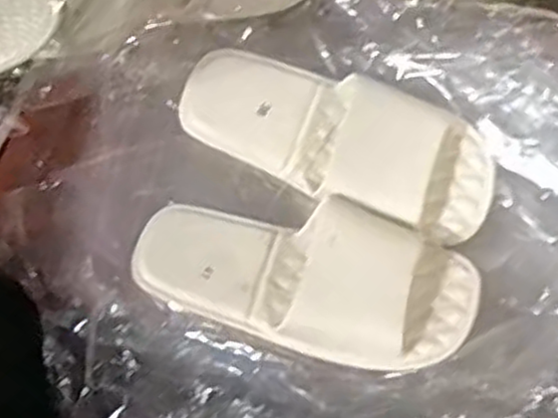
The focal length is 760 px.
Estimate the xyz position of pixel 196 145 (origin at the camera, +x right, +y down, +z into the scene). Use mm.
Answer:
(-63, -48, 577)

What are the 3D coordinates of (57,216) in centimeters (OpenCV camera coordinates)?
(-16.6, 0.6, 56.0)

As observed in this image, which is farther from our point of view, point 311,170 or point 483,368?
point 311,170

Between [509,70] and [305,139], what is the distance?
0.160 meters

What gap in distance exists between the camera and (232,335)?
1.713 feet

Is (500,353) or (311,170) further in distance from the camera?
(311,170)

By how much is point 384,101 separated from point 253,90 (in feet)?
0.335

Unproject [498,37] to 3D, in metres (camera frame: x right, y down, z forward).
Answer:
(0.165, -0.129, 0.577)

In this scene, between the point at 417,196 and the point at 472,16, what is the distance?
0.152 m

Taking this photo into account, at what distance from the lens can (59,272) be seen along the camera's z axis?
54.3cm

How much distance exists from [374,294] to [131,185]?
0.200 metres

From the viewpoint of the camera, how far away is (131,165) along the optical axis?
57.2 centimetres

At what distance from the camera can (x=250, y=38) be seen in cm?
61.7

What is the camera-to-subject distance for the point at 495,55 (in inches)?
22.67

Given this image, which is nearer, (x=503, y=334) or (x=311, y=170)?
(x=503, y=334)

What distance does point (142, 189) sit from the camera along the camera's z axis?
22.33 inches

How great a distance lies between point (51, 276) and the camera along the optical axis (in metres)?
0.545

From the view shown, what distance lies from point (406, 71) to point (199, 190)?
0.182m

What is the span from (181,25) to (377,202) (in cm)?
21.1

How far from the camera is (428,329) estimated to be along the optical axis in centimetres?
50.9

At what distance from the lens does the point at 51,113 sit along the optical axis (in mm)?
582
